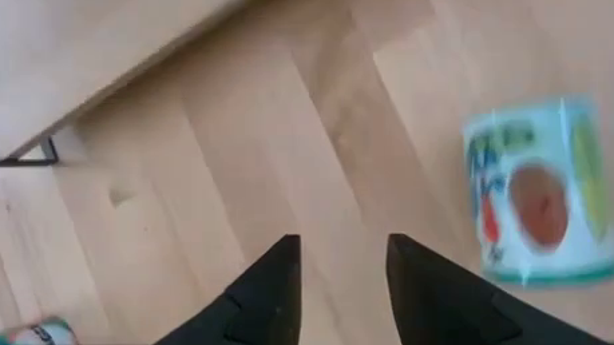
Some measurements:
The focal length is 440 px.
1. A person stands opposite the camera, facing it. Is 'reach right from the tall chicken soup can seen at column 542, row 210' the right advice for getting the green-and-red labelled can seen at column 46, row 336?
Yes.
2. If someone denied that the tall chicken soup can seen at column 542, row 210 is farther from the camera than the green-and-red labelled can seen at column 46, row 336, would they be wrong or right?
Right.
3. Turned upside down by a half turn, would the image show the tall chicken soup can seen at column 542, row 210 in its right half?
No.
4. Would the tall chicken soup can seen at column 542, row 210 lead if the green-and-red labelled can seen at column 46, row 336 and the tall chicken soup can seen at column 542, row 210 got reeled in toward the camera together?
Yes.
